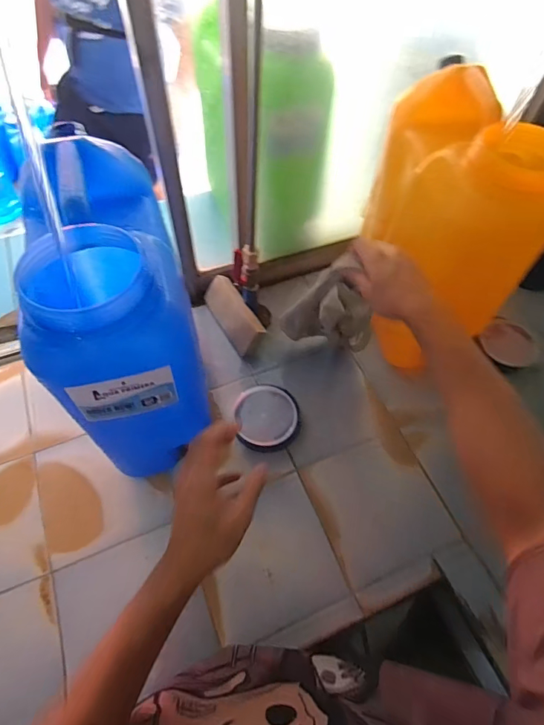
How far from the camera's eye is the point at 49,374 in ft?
1.388

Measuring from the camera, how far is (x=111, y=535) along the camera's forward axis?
2.112 ft

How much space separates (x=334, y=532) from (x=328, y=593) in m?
0.089

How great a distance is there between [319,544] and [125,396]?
0.384 meters

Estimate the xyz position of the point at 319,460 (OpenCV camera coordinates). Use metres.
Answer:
(0.081, 0.169, 0.731)

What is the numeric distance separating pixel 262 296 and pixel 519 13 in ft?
2.171

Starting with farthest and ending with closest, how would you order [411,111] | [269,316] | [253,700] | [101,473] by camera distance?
[269,316]
[101,473]
[411,111]
[253,700]

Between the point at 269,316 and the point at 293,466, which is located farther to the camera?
the point at 269,316

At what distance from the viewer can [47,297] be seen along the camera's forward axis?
0.387 metres

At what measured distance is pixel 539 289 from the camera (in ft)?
3.238

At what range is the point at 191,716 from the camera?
0.413m

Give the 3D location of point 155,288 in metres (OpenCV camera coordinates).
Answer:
(-0.112, -0.071, 0.409)

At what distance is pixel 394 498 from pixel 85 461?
1.714 feet

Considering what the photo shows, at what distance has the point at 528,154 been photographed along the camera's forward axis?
500 millimetres

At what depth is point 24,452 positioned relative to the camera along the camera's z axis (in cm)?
73.0

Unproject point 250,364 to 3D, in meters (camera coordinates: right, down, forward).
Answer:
(-0.043, 0.004, 0.836)

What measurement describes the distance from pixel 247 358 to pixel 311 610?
1.440ft

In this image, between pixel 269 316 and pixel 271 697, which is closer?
pixel 271 697

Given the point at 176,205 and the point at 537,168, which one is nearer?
the point at 537,168

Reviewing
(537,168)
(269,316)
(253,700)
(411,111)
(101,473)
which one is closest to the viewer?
(253,700)

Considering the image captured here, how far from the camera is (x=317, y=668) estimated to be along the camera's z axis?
0.470 meters

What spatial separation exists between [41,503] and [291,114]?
75.0 cm

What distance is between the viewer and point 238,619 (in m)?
0.592
